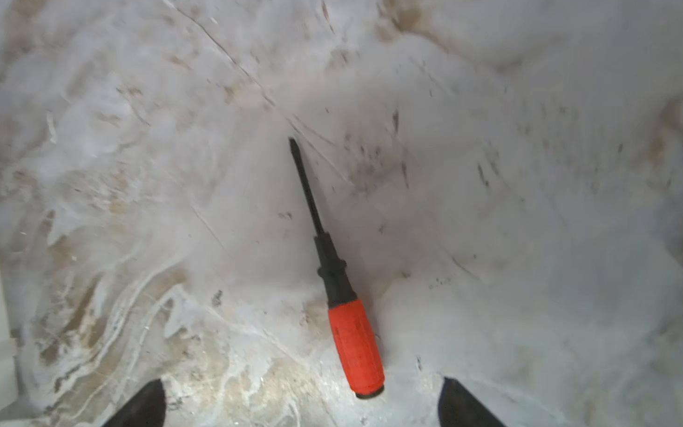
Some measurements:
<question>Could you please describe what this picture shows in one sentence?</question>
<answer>The picture shows a red and black screwdriver lying on a pale marbled surface with brown and grey markings, with dark blurry shapes at the bottom edge that are probably the gripper's fingers.</answer>
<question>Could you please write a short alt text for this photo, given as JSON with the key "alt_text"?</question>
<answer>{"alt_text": "A screwdriver with a red and black handle lying on a marbled surface"}</answer>
<question>Find the depth of point column 673, row 245. A rough figure will do. Spell it out.</question>
<answer>Sixteen centimetres.</answer>
<question>Along the viewing direction, how far away is point column 554, row 126? A rough figure will do. Spell it out.</question>
<answer>Sixteen centimetres.</answer>
<question>Please report the distance between the lens and the screwdriver seen at column 331, row 267. A rough figure will do. Spell it out.</question>
<answer>Sixteen centimetres.</answer>
<question>Give me the range from the camera to point column 253, row 150. A rough figure will do. Spell it out.</question>
<answer>Seventeen centimetres.</answer>
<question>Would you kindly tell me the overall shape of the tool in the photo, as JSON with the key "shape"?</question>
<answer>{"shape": "long and thin, with a thicker rounded handle"}</answer>
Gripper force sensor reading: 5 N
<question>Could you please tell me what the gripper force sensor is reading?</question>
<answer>The gripper force sensor is reading 5 N.</answer>
